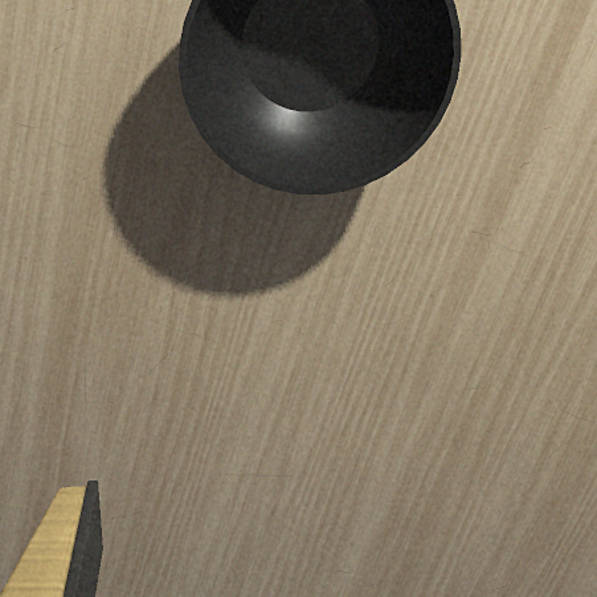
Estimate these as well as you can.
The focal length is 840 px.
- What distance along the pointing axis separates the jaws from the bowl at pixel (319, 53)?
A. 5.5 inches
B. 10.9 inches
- B
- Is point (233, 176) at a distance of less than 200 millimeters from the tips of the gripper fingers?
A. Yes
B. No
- B
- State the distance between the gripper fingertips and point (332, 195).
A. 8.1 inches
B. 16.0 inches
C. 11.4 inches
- C
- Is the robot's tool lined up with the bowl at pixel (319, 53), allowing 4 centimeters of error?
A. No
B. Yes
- B
